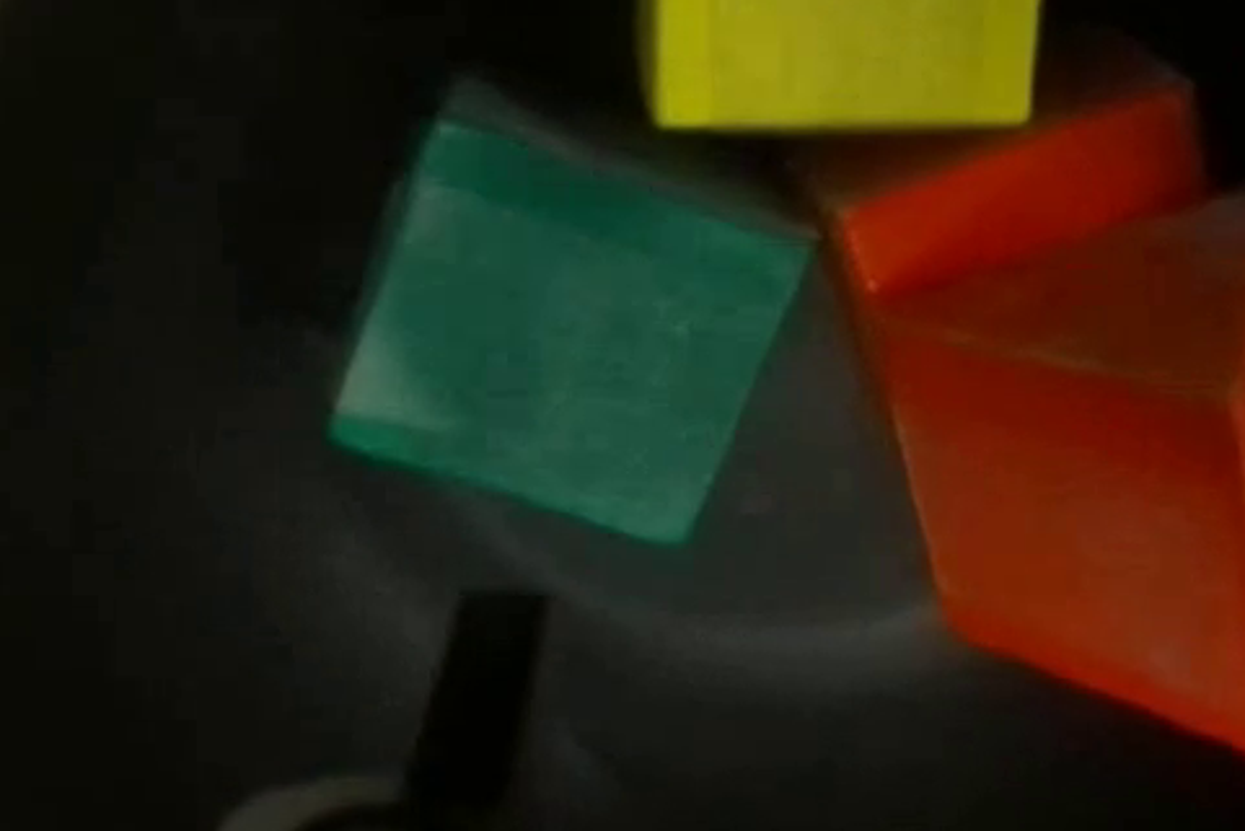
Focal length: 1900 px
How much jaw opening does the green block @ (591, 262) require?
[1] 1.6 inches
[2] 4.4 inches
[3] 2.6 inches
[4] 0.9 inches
[1] 1.6 inches
